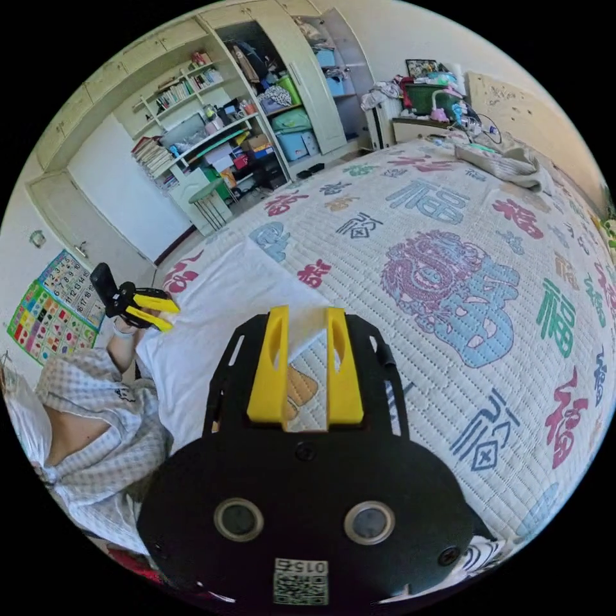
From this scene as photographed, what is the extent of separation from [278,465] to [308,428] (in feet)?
0.473

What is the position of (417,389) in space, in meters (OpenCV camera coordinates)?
(0.104, 0.072, 0.142)

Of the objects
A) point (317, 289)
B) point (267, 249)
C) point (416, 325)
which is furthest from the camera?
point (267, 249)

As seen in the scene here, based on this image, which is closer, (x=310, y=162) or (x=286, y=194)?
(x=286, y=194)

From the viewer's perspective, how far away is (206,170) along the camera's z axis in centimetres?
146.3

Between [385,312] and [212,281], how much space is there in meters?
0.320

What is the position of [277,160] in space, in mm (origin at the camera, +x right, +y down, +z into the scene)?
(-307, -1602, 1510)

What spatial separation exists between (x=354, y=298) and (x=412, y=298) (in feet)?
0.226

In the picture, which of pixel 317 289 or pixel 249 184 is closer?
pixel 317 289

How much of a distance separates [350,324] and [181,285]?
0.418 m

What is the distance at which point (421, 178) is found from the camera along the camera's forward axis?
0.999 ft

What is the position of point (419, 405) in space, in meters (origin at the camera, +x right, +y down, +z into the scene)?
(0.104, 0.086, 0.134)

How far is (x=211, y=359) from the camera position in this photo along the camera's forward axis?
0.238m

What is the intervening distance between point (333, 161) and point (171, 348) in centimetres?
249.3

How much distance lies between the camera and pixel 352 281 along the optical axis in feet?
0.746

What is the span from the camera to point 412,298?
0.608 feet

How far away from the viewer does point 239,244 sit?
0.381 m

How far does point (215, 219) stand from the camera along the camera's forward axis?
1.691 meters

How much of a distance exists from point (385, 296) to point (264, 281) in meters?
0.187

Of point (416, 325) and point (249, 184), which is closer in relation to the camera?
point (416, 325)

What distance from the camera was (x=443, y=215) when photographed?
0.235 m

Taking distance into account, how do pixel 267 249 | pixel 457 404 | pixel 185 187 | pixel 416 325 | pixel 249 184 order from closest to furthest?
pixel 457 404
pixel 416 325
pixel 267 249
pixel 185 187
pixel 249 184

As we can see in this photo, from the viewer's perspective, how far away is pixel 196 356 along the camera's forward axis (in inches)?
9.82
